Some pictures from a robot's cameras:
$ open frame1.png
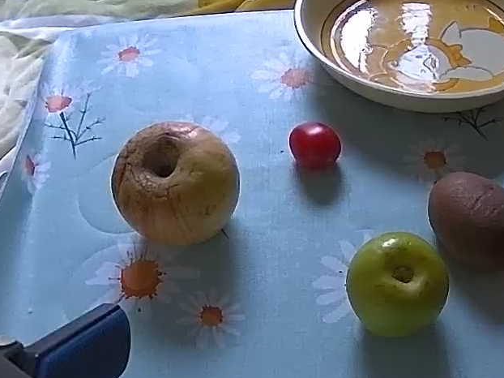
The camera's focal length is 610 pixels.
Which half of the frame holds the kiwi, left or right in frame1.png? Right
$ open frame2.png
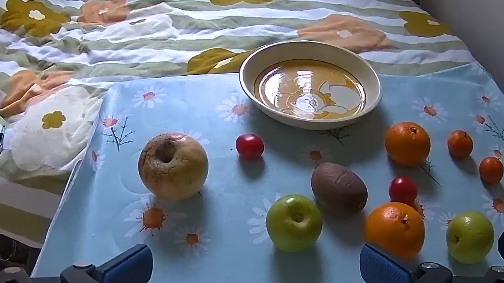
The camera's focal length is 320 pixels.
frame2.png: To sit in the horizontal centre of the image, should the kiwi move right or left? Left
